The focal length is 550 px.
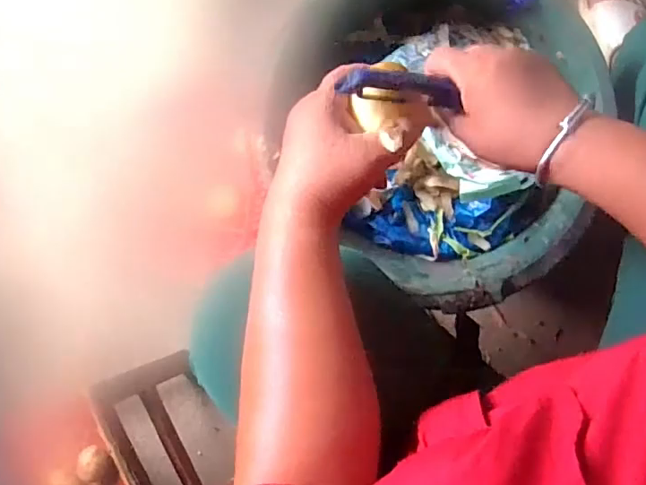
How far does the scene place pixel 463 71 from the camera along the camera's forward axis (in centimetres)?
33.4

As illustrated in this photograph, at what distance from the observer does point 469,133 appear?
345 millimetres

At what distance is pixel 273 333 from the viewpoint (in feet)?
1.080

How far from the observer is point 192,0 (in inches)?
33.47

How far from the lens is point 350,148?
34.0cm

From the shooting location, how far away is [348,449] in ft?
1.022

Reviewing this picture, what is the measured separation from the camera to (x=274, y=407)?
31.6 centimetres

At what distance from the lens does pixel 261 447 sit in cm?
30.6

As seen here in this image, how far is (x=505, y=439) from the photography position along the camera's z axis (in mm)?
208
